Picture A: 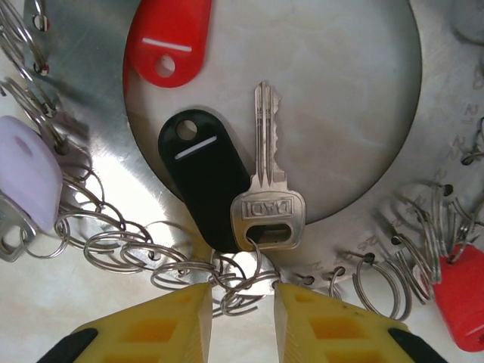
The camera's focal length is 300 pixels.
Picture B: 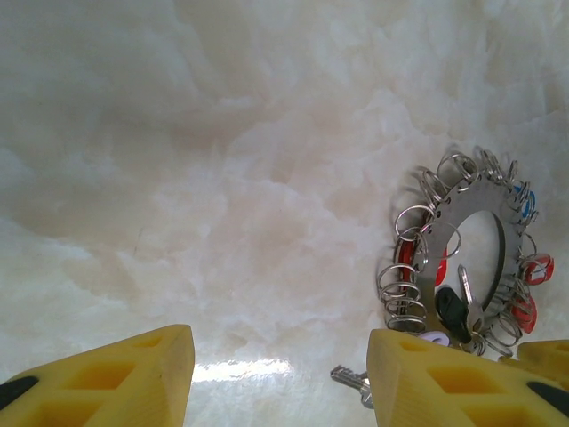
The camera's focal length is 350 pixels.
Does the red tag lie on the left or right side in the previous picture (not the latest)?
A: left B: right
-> A
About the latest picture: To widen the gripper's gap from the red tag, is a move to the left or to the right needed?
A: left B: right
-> A
